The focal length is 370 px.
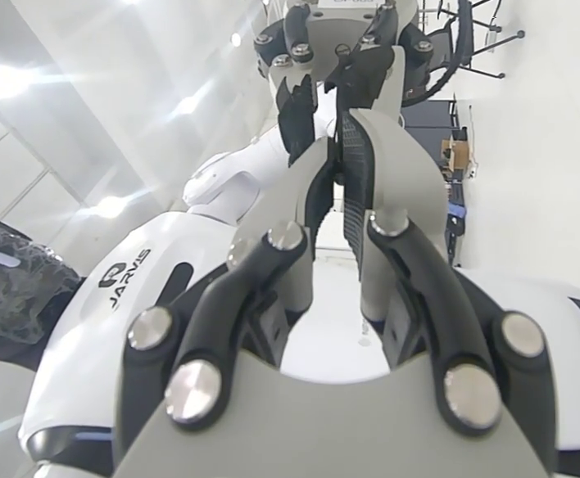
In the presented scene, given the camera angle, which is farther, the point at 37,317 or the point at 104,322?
the point at 37,317

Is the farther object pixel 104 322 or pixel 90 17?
pixel 90 17

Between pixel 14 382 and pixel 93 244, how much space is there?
4.801 feet

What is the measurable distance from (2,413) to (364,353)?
5.115 metres

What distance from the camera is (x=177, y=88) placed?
546.7 cm

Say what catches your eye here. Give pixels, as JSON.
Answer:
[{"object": "zip tie", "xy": [339, 142]}]

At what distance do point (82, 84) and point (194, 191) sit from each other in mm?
4721

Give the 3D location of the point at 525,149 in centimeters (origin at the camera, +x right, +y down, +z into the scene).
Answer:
(170.7, -62.6, 237.8)

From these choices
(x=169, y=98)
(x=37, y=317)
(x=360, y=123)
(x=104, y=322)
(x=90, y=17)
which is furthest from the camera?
(x=169, y=98)

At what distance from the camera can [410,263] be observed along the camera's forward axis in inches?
3.12

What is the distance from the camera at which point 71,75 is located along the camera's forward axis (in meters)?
4.224

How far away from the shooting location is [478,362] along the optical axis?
0.219ft

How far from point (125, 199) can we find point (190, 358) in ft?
18.847

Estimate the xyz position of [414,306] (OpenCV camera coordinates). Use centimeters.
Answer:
(2.6, 1.3, 7.9)

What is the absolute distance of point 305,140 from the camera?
148 millimetres

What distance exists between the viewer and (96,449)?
45.9cm

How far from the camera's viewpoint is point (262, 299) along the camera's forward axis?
0.270 ft

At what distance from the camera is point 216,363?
0.232 feet
